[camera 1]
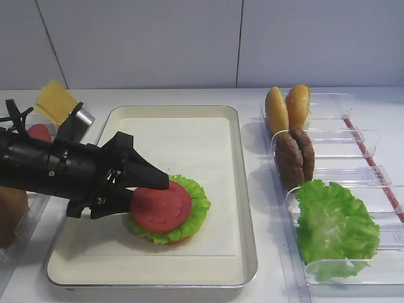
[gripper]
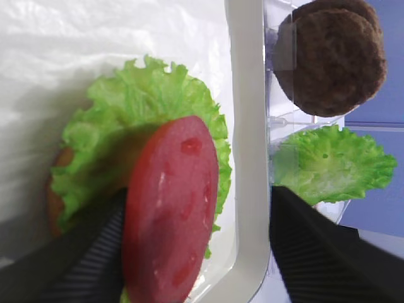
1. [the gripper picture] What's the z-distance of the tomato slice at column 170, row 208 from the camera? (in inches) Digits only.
4.5
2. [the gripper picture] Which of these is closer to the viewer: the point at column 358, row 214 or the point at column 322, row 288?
point at column 322, row 288
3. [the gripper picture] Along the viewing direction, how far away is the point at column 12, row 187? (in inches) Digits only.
4.5
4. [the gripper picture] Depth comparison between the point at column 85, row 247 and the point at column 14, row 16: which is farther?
point at column 14, row 16
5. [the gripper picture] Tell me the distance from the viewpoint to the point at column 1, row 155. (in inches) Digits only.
4.3
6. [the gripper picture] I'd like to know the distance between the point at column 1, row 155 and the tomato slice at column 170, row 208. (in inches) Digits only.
2.5
